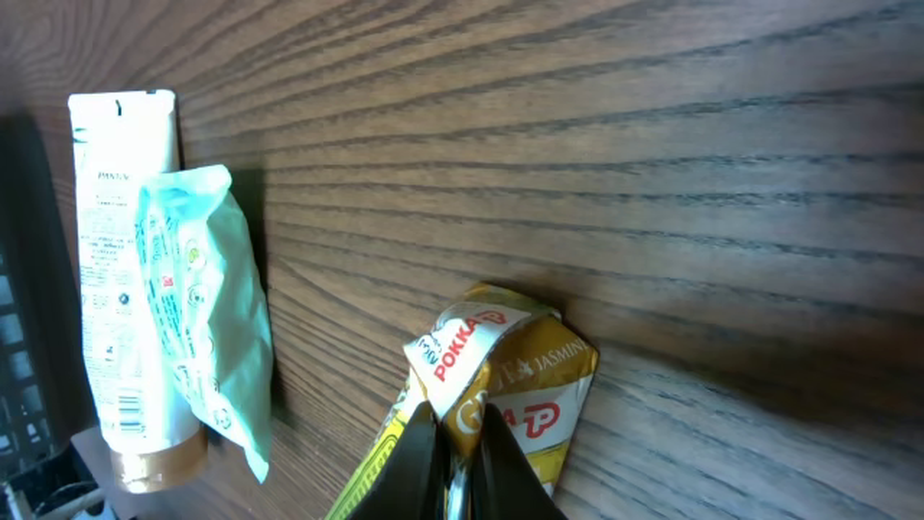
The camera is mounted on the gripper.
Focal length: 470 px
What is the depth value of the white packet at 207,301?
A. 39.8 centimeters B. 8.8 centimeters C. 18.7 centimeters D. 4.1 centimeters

C

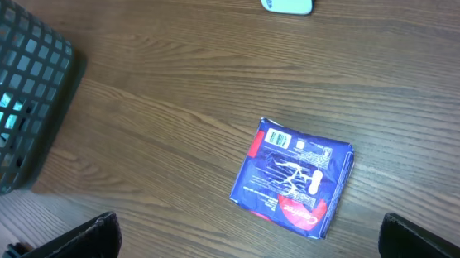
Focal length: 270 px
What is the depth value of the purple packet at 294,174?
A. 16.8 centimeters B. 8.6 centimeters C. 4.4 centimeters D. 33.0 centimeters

D

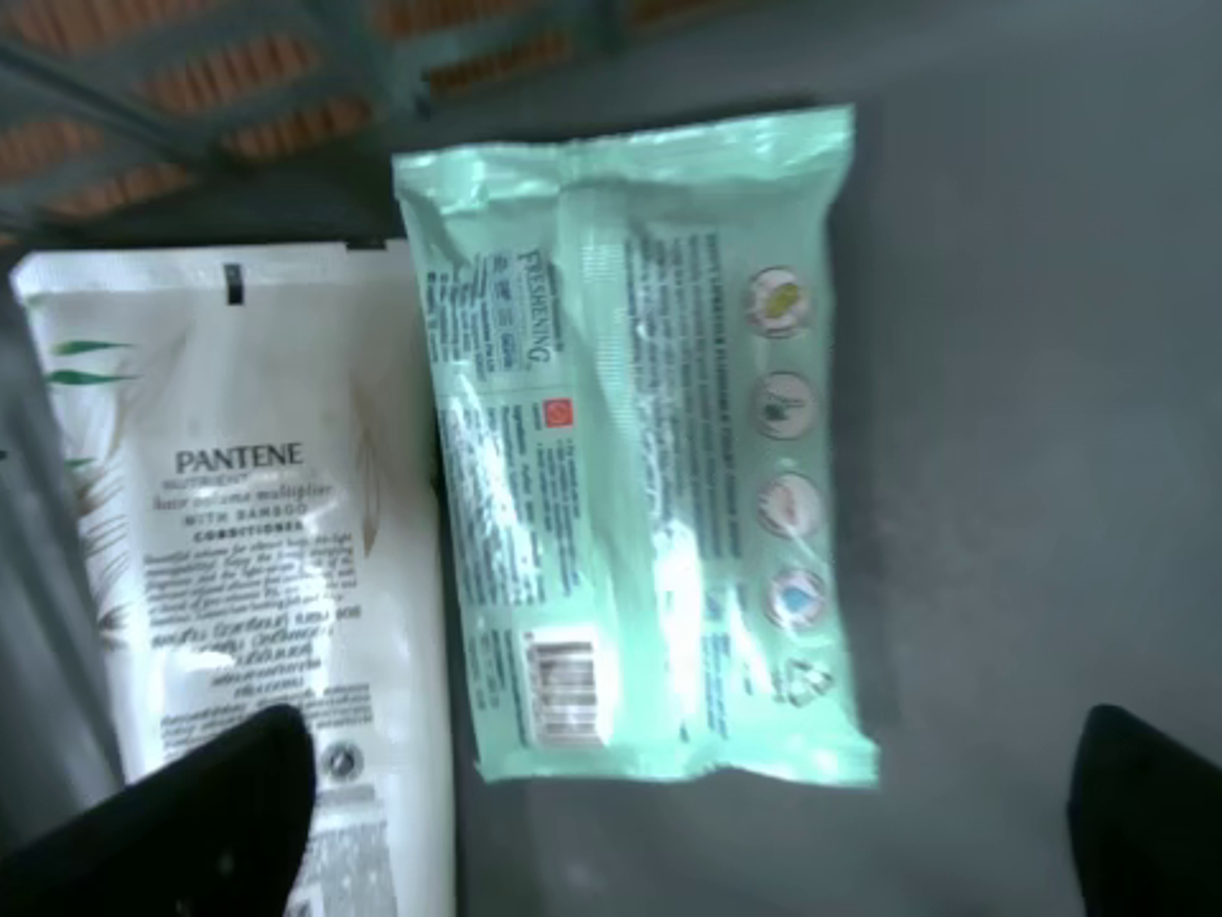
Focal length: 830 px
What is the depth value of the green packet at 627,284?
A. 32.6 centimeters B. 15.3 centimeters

B

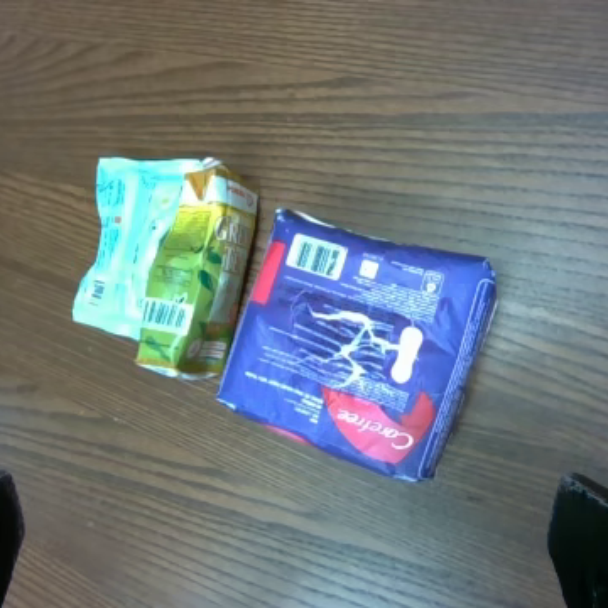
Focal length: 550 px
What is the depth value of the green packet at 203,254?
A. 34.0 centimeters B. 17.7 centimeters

A

